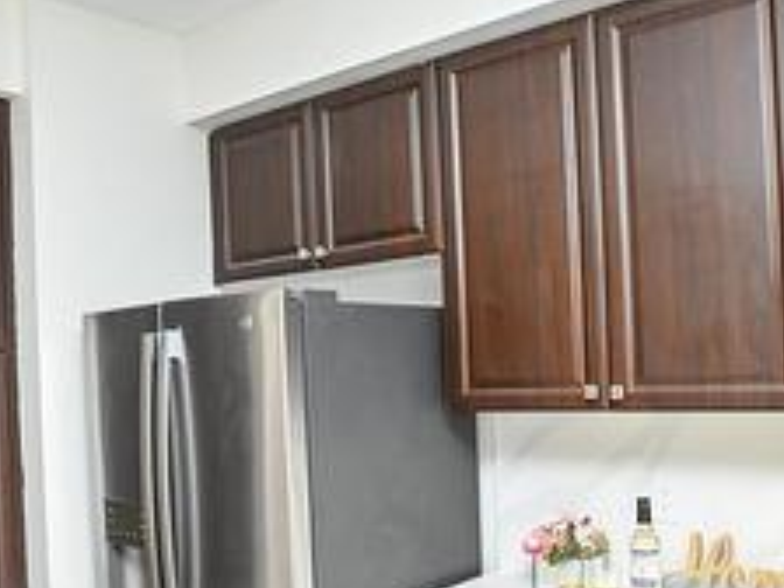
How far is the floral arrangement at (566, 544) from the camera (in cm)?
250.6
